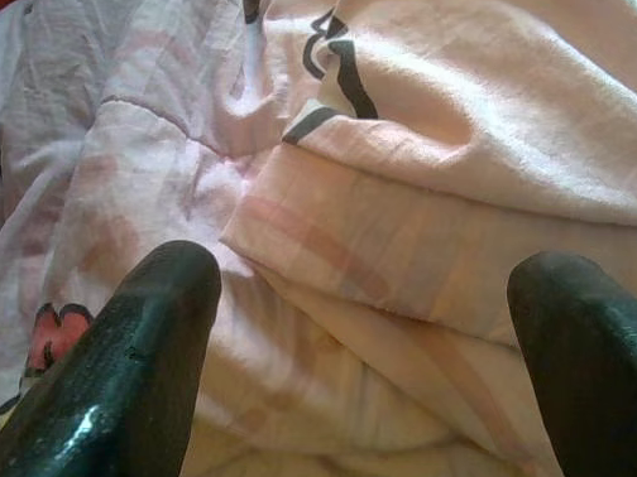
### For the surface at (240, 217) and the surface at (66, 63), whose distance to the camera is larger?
Farther: the surface at (66, 63)

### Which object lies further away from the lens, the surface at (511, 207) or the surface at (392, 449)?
Probably the surface at (392, 449).

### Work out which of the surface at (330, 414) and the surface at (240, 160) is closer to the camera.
The surface at (330, 414) is closest.

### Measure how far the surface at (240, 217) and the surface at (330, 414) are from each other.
It's about 86 mm.

